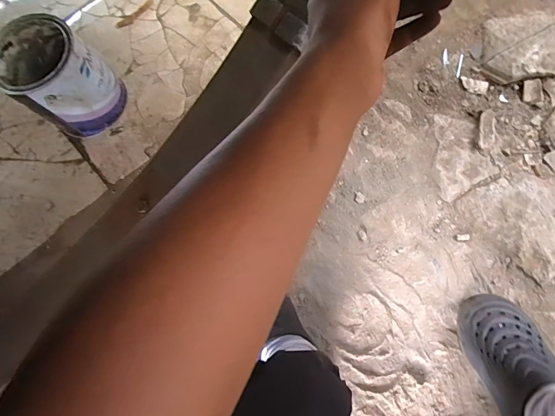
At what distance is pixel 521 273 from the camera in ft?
1.795

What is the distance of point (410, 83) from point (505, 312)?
16.94 inches

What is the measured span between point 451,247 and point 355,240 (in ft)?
0.522

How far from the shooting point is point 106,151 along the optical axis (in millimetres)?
679

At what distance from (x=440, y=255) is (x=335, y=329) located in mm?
211

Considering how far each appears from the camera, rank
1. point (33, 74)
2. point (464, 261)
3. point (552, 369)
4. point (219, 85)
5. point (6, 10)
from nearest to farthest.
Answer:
point (219, 85)
point (552, 369)
point (464, 261)
point (33, 74)
point (6, 10)

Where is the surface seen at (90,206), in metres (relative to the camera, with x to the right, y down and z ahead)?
(-0.316, -0.002, 0.655)

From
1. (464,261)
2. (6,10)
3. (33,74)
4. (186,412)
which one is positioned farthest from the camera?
(6,10)

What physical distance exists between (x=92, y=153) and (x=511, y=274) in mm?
748

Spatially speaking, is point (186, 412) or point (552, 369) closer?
point (186, 412)

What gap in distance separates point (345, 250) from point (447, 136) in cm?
27.1

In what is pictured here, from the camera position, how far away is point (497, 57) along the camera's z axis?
0.633 metres

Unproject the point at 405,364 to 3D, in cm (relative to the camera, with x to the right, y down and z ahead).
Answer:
(20.5, 24.8, 55.3)

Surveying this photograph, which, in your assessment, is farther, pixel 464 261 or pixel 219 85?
pixel 464 261

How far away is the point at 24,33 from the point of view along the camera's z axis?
60.2cm

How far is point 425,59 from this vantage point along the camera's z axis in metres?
0.660

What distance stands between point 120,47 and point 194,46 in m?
0.140

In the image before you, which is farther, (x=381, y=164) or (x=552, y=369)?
(x=381, y=164)

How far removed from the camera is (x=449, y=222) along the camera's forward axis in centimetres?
58.7

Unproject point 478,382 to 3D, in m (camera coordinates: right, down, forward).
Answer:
(0.311, 0.269, 0.527)

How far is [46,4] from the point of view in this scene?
0.761 meters

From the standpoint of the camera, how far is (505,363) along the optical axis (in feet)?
1.536

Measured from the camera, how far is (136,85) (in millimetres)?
707
